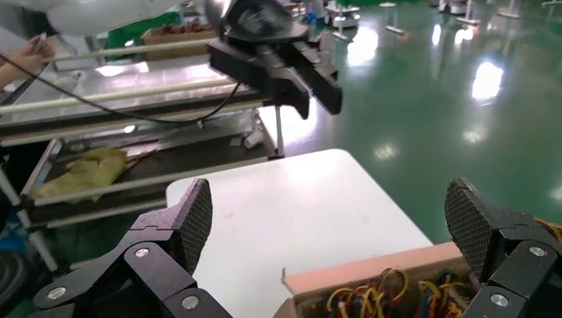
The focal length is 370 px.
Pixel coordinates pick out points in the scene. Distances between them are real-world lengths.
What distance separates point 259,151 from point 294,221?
30.07 inches

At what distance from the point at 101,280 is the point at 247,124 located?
5.297 feet

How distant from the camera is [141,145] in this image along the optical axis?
1588 mm

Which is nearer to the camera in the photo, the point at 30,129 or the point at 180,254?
the point at 180,254

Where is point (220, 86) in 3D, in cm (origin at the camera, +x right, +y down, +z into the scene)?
(-20.9, -25.5, 131.3)

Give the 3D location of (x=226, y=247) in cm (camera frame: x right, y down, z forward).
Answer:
(-10.3, 17.1, 70.6)

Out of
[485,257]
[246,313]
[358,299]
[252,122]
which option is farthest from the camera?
[252,122]

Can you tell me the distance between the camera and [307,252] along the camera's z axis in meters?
0.68

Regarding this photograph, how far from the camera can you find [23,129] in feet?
3.88

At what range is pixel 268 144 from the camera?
1.54 m

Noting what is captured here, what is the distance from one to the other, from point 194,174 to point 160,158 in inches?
8.07

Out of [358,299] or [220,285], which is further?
[220,285]

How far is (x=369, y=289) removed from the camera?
1.222 feet

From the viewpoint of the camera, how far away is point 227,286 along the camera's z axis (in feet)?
2.06

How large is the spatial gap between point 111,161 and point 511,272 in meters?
1.48

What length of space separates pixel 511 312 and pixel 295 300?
13.63 inches

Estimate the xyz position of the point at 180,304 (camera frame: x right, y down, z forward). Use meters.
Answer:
(-0.022, 0.032, 0.081)

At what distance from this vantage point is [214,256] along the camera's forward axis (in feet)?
2.27

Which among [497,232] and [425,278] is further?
[425,278]

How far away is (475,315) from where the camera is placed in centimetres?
7.2

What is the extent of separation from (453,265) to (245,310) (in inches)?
13.51

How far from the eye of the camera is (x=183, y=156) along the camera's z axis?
1499 mm

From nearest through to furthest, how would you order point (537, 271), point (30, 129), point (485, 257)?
point (537, 271), point (485, 257), point (30, 129)
